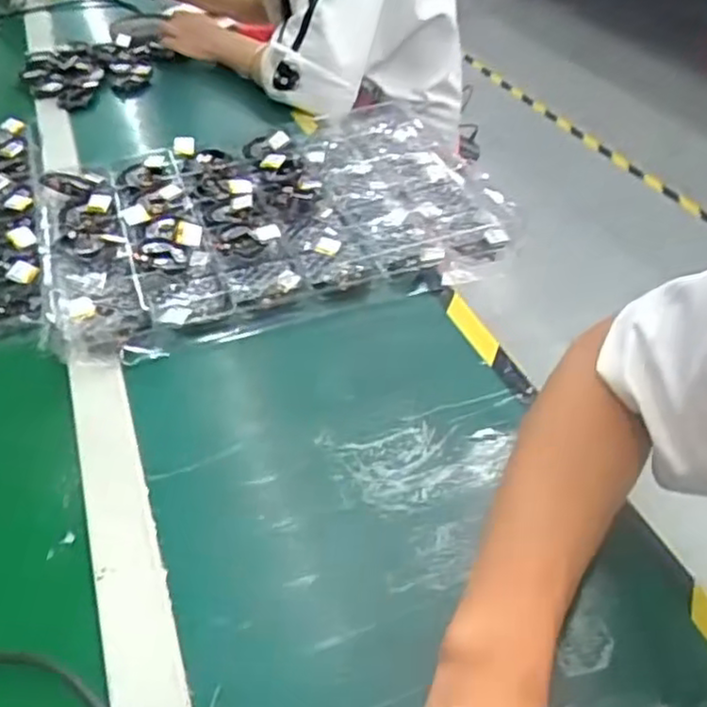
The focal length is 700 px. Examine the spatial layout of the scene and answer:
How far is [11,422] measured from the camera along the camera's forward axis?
21.60 inches

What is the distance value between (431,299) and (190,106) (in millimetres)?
559

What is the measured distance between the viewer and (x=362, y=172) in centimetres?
76.8

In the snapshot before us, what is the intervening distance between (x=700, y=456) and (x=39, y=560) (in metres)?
0.411

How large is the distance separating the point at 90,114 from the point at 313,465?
2.437 ft

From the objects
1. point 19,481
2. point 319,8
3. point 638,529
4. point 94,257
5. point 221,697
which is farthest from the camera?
point 319,8

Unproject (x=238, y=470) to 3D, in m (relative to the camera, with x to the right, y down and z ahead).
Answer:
(-0.083, 0.084, 0.500)

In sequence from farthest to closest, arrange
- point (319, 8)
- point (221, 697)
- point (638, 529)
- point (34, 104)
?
point (34, 104) > point (319, 8) > point (638, 529) > point (221, 697)

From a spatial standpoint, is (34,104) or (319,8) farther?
(34,104)

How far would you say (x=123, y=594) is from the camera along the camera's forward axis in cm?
42.9

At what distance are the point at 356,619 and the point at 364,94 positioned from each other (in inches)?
32.32

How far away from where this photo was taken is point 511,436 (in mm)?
506

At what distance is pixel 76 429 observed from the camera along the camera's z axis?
53.1 centimetres

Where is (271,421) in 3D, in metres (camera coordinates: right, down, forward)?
(-0.063, 0.053, 0.535)

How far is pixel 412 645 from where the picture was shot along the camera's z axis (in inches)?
15.51

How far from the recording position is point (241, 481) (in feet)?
1.614

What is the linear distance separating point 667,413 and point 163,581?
0.312 metres

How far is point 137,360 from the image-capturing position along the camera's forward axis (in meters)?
0.578

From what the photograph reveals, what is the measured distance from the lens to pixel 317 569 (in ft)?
1.436

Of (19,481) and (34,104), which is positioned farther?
(34,104)

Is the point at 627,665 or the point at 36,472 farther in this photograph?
the point at 36,472

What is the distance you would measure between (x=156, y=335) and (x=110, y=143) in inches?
21.19

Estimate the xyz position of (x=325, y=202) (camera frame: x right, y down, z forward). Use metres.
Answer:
(-0.029, -0.155, 0.715)
